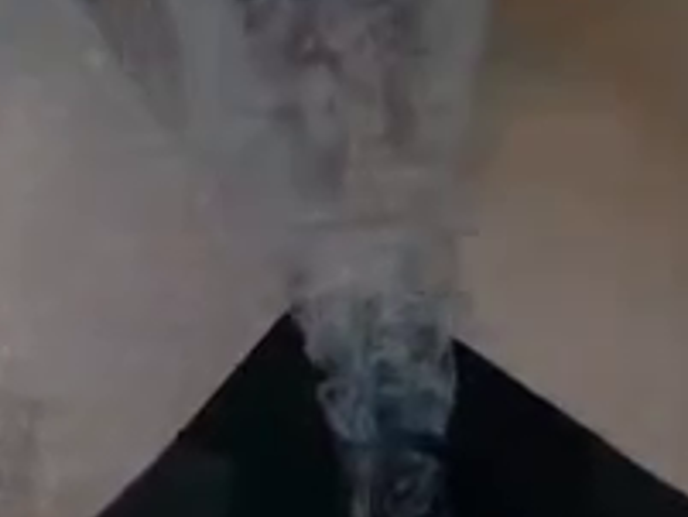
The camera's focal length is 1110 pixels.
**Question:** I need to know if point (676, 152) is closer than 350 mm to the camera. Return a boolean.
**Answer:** True

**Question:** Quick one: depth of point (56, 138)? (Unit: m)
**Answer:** 0.262 m.

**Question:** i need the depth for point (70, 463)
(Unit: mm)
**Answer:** 227 mm.

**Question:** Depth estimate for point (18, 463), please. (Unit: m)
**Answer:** 0.230 m.

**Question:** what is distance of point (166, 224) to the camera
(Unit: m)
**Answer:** 0.246 m.

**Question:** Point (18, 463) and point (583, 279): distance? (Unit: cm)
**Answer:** 12.0 cm.

